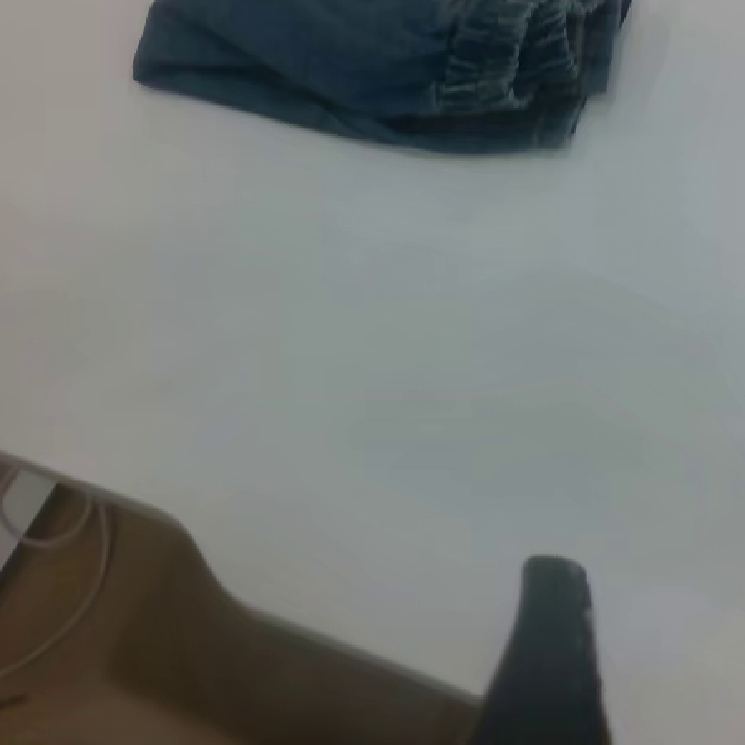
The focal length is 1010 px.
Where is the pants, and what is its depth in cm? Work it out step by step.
Location: (324, 34)
Opposite edges: (136, 51), (613, 51)
Size in pixels = 613 - 136 = 477 px
Physical size ≈ 29.3 cm
Depth = focal length * physical size / size in pixels = 1010 * 29.3 / 477 = 62.0 cm
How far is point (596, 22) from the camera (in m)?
0.62
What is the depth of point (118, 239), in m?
0.57
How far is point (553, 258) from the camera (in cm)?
54.6
